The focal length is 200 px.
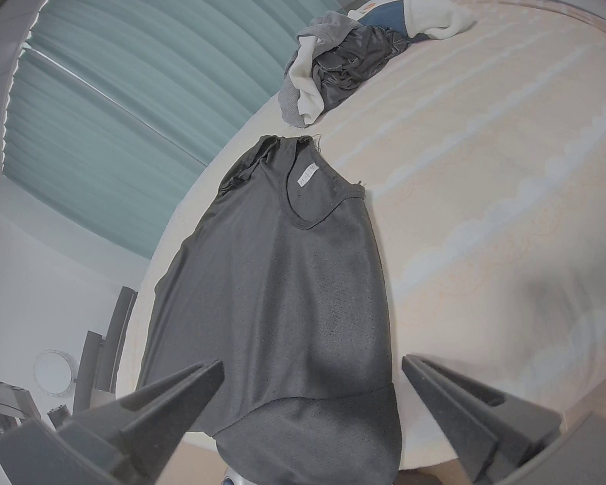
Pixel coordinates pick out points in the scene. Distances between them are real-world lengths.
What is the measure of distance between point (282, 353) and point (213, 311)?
0.14 m

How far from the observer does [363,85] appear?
0.963 ft

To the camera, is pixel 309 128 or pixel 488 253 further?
pixel 309 128

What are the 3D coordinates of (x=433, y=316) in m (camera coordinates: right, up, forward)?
(0.067, -0.036, 0.086)

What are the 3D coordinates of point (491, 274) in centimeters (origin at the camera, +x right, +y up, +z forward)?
(9.3, -1.4, 7.6)

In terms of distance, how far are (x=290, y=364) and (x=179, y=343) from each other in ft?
0.81

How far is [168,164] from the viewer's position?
5.081 feet

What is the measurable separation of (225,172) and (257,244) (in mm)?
496

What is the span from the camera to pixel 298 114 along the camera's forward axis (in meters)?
0.33

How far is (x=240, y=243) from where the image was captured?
0.882 feet

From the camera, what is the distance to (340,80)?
0.28 metres

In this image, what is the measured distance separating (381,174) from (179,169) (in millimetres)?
1958

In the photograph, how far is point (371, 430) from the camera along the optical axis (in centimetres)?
7.0

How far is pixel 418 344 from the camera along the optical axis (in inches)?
3.32

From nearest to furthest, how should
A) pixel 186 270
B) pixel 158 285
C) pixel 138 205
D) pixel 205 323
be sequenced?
pixel 205 323 → pixel 186 270 → pixel 158 285 → pixel 138 205

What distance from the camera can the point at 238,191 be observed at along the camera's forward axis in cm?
37.7

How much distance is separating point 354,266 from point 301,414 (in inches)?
3.87

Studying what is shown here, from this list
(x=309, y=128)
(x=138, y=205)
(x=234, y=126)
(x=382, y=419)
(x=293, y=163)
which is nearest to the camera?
(x=382, y=419)

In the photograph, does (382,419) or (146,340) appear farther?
(146,340)

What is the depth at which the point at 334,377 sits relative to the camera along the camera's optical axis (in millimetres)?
95

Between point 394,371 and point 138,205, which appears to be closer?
point 394,371

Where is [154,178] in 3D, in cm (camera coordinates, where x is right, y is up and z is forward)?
(-139.5, 63.1, 160.2)

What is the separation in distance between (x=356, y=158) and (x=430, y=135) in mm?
76
